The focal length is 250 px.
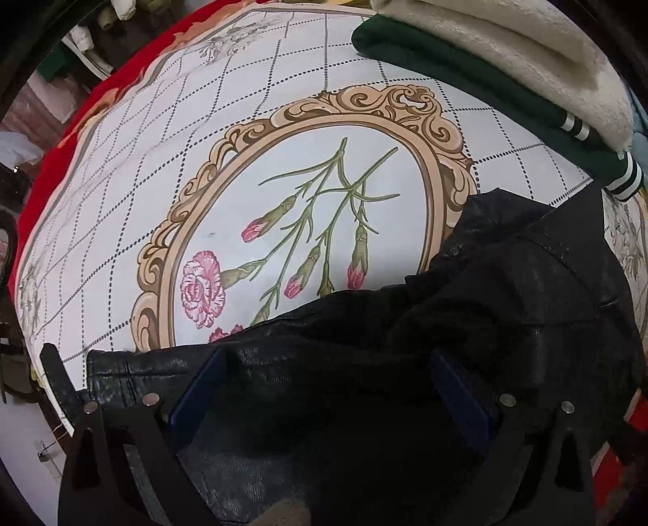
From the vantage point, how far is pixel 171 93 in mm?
190

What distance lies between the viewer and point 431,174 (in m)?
0.14

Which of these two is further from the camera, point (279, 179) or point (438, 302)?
point (279, 179)

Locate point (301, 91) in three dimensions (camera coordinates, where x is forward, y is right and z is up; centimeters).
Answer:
(16.9, -2.3, 15.7)

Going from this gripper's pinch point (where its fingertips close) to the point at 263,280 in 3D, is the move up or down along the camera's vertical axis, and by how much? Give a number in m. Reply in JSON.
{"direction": "up", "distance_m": 0.031}

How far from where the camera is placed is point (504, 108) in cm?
15.8

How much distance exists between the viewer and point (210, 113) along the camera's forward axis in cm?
17.1

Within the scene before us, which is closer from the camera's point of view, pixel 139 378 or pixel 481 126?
pixel 139 378

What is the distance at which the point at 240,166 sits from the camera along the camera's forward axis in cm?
15.2

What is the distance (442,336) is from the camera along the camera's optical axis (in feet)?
0.35

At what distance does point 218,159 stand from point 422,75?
0.21 m

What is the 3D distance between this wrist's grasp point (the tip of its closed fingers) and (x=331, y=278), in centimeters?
3.2

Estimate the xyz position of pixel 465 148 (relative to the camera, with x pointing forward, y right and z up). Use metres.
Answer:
(0.150, 0.106, 0.096)

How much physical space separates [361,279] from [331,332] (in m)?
0.03

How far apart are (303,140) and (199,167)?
81 millimetres

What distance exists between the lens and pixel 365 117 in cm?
15.8

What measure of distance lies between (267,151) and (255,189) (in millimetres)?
33

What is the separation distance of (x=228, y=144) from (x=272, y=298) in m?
0.12

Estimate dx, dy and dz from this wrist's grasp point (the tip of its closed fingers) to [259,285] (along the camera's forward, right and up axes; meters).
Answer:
(0.002, -0.038, 0.028)

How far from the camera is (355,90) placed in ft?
0.55

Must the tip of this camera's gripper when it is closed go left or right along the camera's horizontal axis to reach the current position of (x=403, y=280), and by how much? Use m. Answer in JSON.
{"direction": "right", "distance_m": 0.041}

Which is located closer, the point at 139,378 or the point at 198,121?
the point at 139,378

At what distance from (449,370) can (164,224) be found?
0.636ft

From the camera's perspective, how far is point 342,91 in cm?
16.7

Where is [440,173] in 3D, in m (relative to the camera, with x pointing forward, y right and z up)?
(0.144, 0.076, 0.068)
